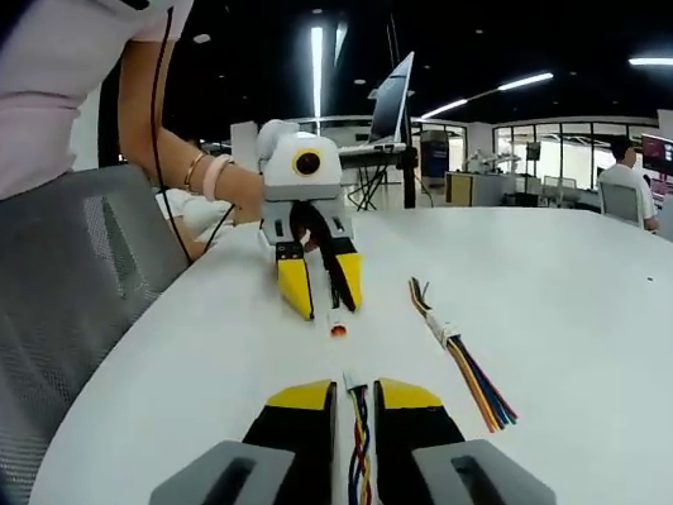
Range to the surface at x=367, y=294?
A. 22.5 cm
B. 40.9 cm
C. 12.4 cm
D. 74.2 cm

A

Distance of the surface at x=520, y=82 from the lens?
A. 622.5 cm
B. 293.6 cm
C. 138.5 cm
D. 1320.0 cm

B

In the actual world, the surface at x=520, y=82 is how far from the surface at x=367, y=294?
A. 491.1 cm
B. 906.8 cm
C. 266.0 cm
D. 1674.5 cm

A

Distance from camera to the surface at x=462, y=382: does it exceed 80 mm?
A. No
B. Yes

B

